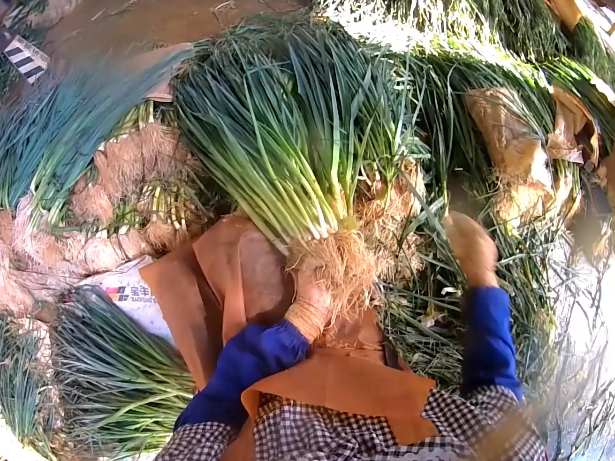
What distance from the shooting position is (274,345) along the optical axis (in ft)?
1.349

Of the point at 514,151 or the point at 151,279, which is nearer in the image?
the point at 151,279

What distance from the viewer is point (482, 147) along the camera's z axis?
831mm

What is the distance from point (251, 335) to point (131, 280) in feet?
1.855

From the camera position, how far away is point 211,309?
20.38 inches

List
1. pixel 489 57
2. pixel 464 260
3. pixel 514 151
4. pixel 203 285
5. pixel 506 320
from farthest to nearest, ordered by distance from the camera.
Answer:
pixel 489 57, pixel 514 151, pixel 203 285, pixel 464 260, pixel 506 320

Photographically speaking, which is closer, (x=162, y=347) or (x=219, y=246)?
(x=219, y=246)

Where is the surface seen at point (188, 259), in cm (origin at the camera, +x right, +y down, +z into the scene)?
(-24.3, 5.7, 55.4)

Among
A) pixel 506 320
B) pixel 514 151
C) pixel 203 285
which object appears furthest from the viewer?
pixel 514 151

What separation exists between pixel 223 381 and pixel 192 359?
14.6 centimetres

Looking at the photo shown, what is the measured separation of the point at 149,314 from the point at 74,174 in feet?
1.550

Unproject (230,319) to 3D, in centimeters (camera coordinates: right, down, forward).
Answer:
(-13.4, 15.5, 47.5)

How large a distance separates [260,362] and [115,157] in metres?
0.599

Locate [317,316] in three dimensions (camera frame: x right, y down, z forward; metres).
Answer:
(0.017, 0.140, 0.457)

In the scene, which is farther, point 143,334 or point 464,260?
point 143,334

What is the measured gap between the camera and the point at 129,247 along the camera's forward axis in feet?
2.184

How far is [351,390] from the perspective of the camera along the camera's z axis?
0.974 ft

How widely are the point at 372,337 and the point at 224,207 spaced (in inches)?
17.51

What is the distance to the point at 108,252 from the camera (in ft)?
2.123

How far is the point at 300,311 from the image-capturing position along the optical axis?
0.453 m

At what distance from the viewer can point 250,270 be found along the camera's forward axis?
48.5 cm

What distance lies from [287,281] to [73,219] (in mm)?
665

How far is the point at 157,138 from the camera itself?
2.052ft
